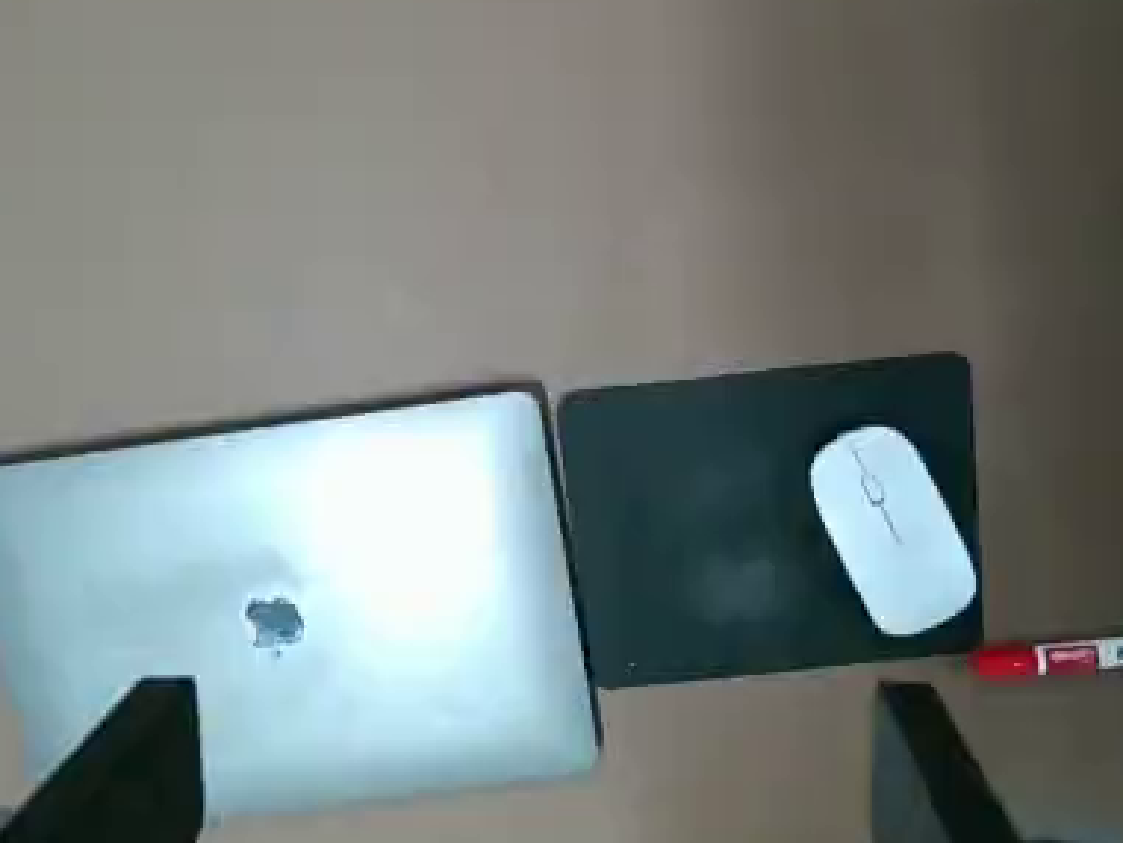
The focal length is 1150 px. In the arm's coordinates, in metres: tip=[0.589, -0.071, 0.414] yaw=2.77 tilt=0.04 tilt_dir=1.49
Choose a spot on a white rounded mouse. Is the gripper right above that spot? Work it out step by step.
White rounded mouse: pixel (900, 543)
Where the gripper would land: (593, 286)
Gap right in the picture ≈ 0.151 m
Gap up in the picture ≈ -0.125 m
Picture right, in the arm's axes = (cos(yaw), sin(yaw)) = (cos(2.77), sin(2.77)) = (-0.932, 0.363)
Picture up, in the arm's axes = (-sin(yaw), cos(yaw)) = (-0.363, -0.932)
Move = gap right × picture right + gap up × picture up = 0.151 × (-0.932, 0.363) + (-0.125) × (-0.363, -0.932) = (-0.095, 0.171) m
Goal = tip + move = (0.589, -0.071) + (-0.095, 0.171) = (0.494, 0.100) m
Length of the move = √((-0.095)² + 0.171²) = 0.196 m
Lined up (within 0.02 m)? 0.196 ≥ 0.02, so no
